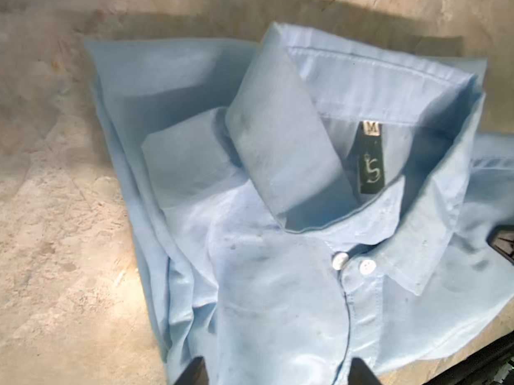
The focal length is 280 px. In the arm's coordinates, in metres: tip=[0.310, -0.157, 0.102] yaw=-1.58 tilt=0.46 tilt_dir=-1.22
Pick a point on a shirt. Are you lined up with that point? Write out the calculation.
Shirt: at (294, 257)
Where the gripper would land: (224, 277)
Gap right in the image: about 0.038 m
Gap up in the image: about 0.006 m
Image right, in the arm's axes = (cos(yaw), sin(yaw)) = (cos(-1.58), sin(-1.58)) = (-0.009, -1.000)
Image up, in the arm's axes = (-sin(yaw), cos(yaw)) = (1.000, -0.009)
Move = gap right * image right + gap up * image up = 0.038 * (-0.009, -1.000) + 0.006 * (1.000, -0.009) = (0.006, -0.038) m
Target = tip + move = (0.310, -0.157) + (0.006, -0.038) = (0.316, -0.195) m
Distance to move = sqrt(0.006^2 + (-0.038)^2) = 0.038 m
Lined up (within 0.02 m)? 0.038 >= 0.02, so no
